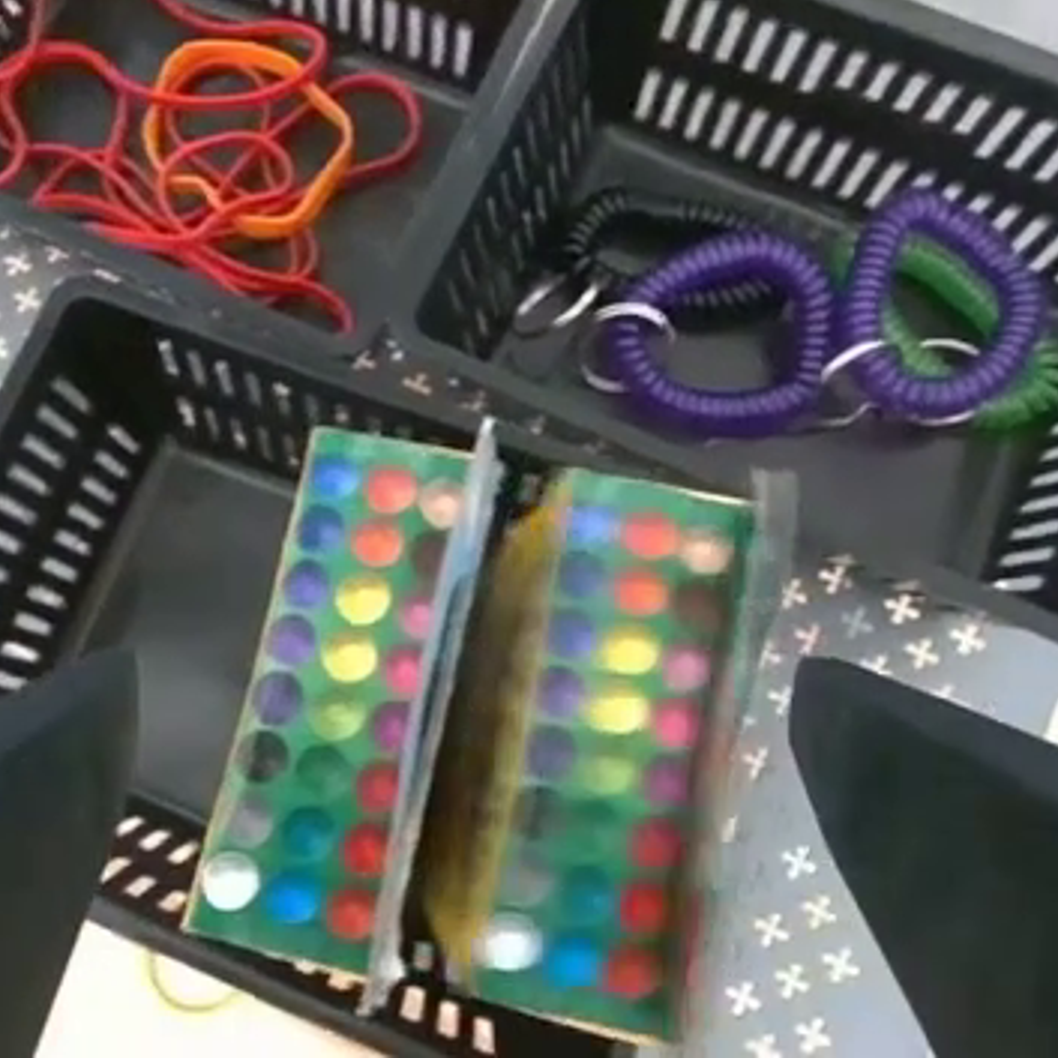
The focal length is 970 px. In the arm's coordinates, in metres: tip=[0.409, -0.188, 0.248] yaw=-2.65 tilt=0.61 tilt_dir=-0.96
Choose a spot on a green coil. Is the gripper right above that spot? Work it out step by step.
Green coil: pixel (933, 268)
Spot straight below the gripper: (483, 704)
Error right in the picture: about 0.111 m
Error up in the picture: about 0.108 m
Picture right, in the arm's axes = (cos(yaw), sin(yaw)) = (cos(-2.65), sin(-2.65)) = (-0.882, -0.472)
Picture up, in the arm's axes = (-sin(yaw), cos(yaw)) = (0.472, -0.882)
Move = error right * picture right + error up * picture up = 0.111 * (-0.882, -0.472) + 0.108 * (0.472, -0.882) = (-0.047, -0.148) m
New position = tip + move = (0.409, -0.188) + (-0.047, -0.148) = (0.362, -0.336) m
Distance to move = sqrt((-0.047)^2 + (-0.148)^2) = 0.155 m
Lined up (within 0.02 m)? 0.155 >= 0.02, so no
